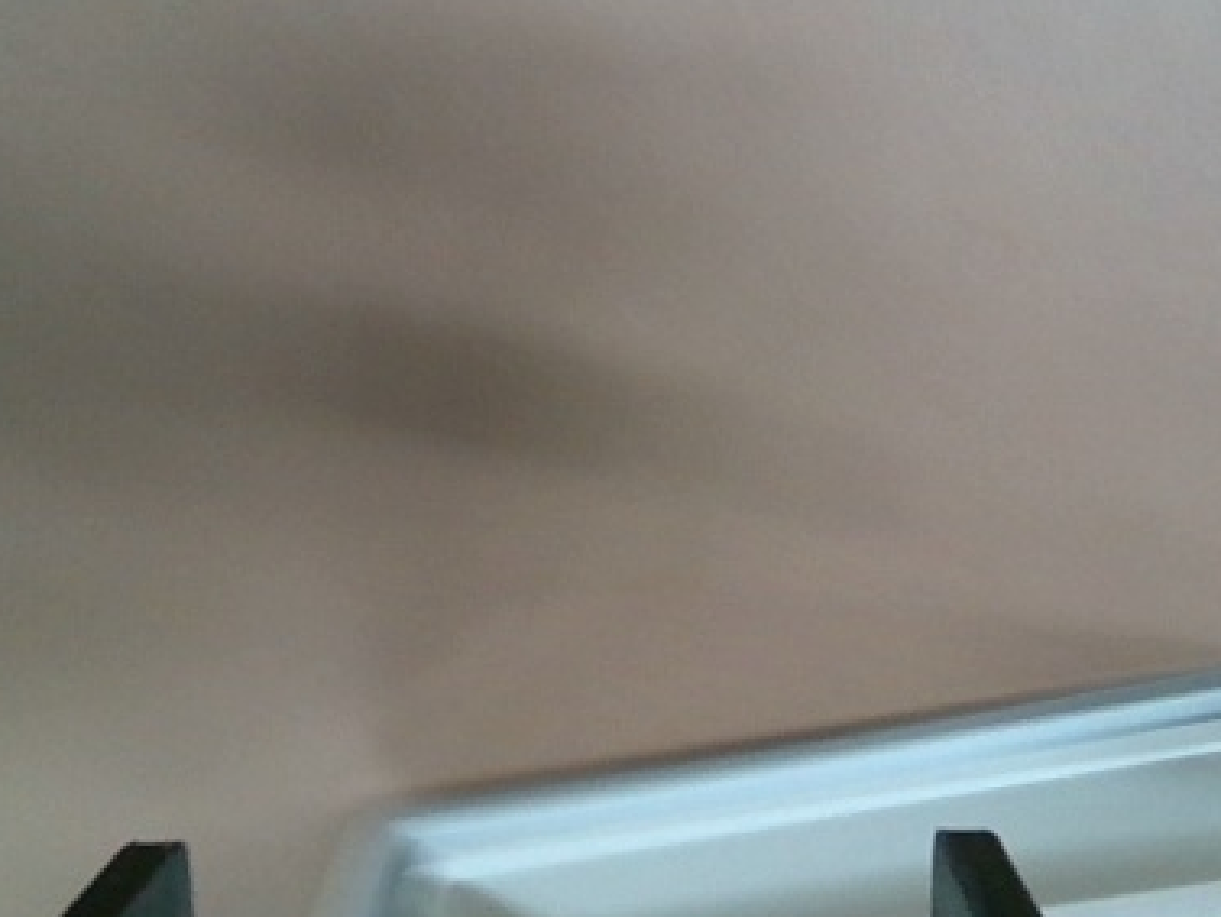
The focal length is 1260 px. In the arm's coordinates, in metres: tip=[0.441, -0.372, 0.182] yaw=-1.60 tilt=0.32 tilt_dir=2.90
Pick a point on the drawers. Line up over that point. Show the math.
Drawers: pixel (558, 912)
Going straight down, the gripper lands at: (653, 347)
Error right in the image ~ -0.030 m
Error up in the image ~ -0.165 m
Image right, in the arm's axes = (cos(yaw), sin(yaw)) = (cos(-1.60), sin(-1.60)) = (-0.029, -1.000)
Image up, in the arm's axes = (-sin(yaw), cos(yaw)) = (1.000, -0.029)
Move = error right * image right + error up * image up = -0.030 * (-0.029, -1.000) + (-0.165) * (1.000, -0.029) = (-0.164, 0.035) m
Goal = tip + move = (0.441, -0.372) + (-0.164, 0.035) = (0.277, -0.337) m
Length of the move = sqrt((-0.164)**2 + 0.035**2) = 0.168 m
Lined up before the move (within 0.02 m)? 0.168 >= 0.02, so no
